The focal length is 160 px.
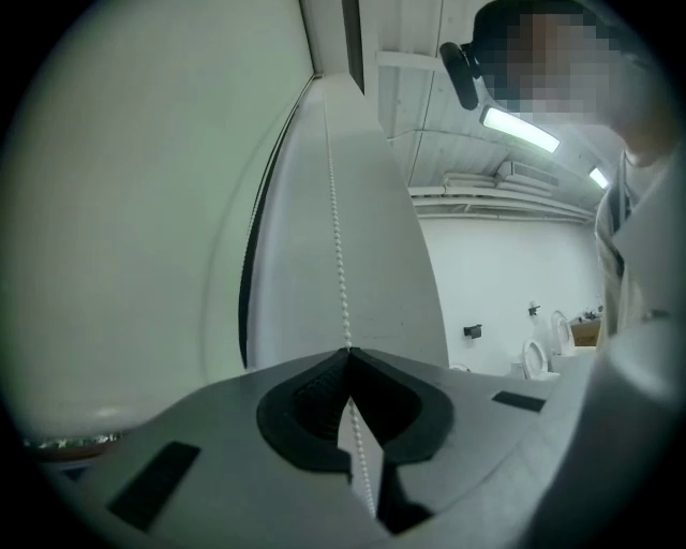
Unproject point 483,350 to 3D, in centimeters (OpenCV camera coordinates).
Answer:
(148.2, 82.8, 131.7)

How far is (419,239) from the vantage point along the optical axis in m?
0.186

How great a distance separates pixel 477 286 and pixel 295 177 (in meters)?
2.097

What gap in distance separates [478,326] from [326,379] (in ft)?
6.470

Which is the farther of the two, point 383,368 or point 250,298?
point 250,298

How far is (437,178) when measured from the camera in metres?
1.660

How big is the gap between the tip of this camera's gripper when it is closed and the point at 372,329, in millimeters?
56

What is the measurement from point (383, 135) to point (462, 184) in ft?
6.138

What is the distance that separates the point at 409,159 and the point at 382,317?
6.280ft

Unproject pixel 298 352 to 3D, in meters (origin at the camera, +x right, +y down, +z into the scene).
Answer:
(-0.051, 0.087, 0.163)

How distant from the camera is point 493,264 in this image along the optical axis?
1608 millimetres

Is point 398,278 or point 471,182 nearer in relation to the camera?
point 398,278

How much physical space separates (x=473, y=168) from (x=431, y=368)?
7.979ft

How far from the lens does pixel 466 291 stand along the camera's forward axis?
5.118ft

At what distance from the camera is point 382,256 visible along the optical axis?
185 mm

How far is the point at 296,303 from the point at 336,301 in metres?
0.047

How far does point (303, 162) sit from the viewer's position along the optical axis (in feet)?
0.859

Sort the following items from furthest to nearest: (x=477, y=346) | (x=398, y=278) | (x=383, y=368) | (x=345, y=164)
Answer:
1. (x=477, y=346)
2. (x=345, y=164)
3. (x=398, y=278)
4. (x=383, y=368)

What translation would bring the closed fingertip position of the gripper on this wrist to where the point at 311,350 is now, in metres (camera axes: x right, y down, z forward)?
(-0.044, 0.030, 0.053)

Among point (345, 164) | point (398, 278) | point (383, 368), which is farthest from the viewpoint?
point (345, 164)

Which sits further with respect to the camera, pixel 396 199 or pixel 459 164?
pixel 459 164

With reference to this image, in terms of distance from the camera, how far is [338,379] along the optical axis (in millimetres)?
88

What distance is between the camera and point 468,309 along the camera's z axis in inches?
58.81

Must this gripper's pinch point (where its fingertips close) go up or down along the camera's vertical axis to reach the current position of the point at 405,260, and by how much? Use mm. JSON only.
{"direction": "up", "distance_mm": 68}

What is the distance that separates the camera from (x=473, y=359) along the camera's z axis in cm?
130.5

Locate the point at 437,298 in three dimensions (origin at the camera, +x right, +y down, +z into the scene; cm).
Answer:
(10.1, 2.8, 16.1)

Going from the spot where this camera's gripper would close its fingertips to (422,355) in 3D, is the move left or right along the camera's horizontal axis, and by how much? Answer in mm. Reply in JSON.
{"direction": "right", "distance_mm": 72}
